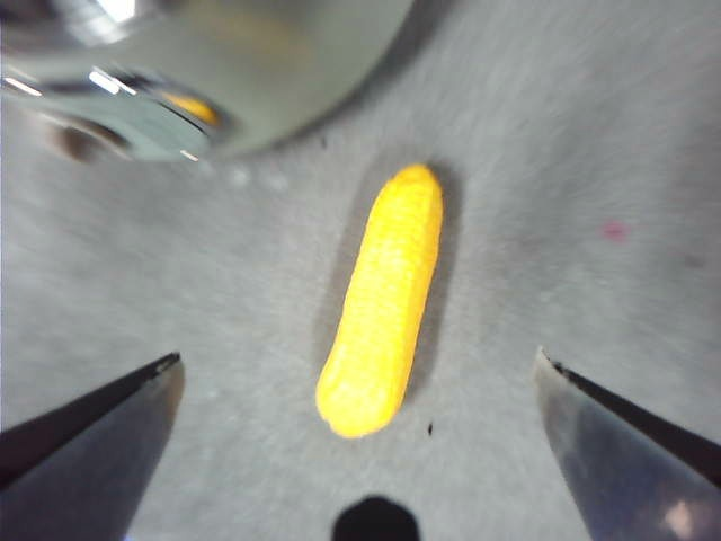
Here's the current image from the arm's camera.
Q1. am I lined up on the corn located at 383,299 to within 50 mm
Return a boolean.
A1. True

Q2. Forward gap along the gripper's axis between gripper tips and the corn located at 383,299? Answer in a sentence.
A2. Looking down the gripper's axis, the fingertips are behind the corn located at 383,299 by 104 mm.

